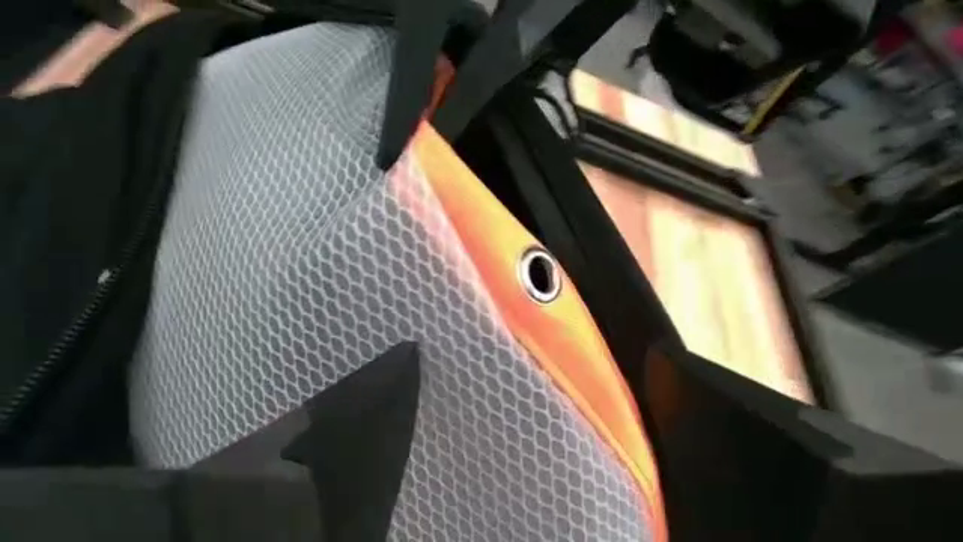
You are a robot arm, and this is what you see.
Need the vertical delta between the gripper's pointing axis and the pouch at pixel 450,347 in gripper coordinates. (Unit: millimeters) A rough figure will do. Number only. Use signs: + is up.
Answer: +3
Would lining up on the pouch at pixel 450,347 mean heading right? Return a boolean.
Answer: False
